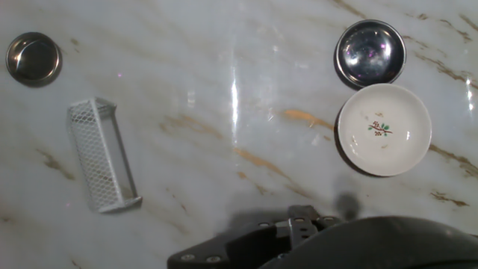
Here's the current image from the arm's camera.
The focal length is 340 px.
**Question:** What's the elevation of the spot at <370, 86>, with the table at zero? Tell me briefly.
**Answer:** Measured up from the table, the spot at <370, 86> is at 19 millimeters.

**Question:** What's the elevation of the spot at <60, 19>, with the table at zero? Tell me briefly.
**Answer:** Relative to the table, the height of the spot at <60, 19> is 0 millimeters.

